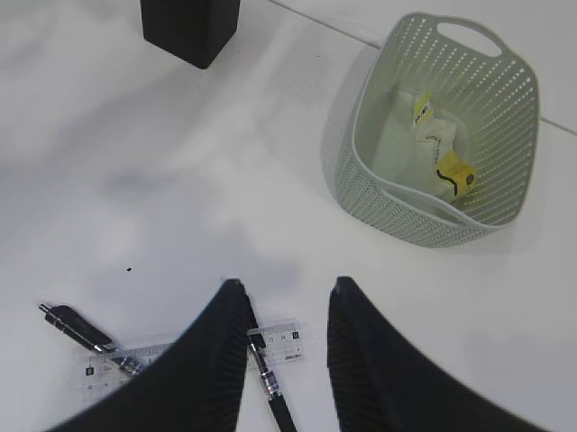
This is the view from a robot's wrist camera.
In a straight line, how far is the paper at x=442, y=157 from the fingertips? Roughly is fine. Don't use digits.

Three hundred seventy-eight millimetres.

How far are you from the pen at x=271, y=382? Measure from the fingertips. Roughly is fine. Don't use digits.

Two hundred thirty-nine millimetres.

